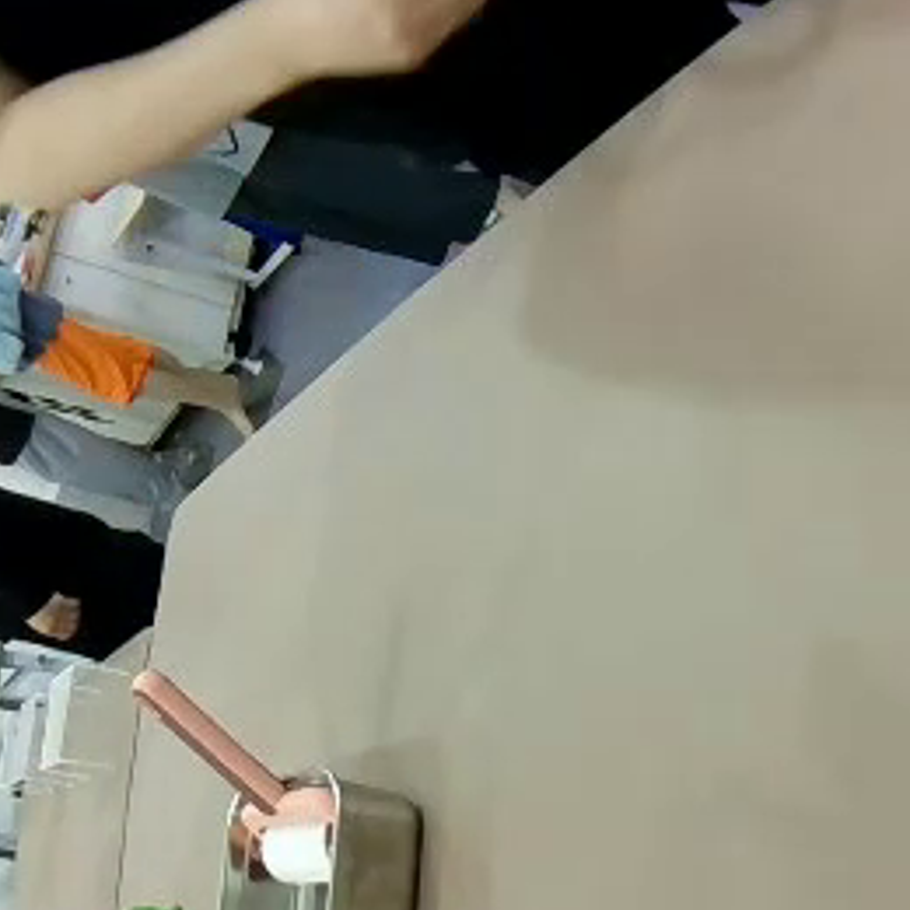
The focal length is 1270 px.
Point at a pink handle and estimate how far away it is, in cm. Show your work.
Pixel: (155, 691)
Opposite edges: (139, 676), (276, 800)
Size in the image = √((276 − 139)² + (800 − 676)²) = 185 px
True size ≈ 10.6 cm
Distance = focal length × true size / size in the image = 1270 × 10.6 / 185 = 72.8 cm
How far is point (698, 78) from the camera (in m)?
0.619
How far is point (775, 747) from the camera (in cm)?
47.1
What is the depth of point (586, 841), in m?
0.557
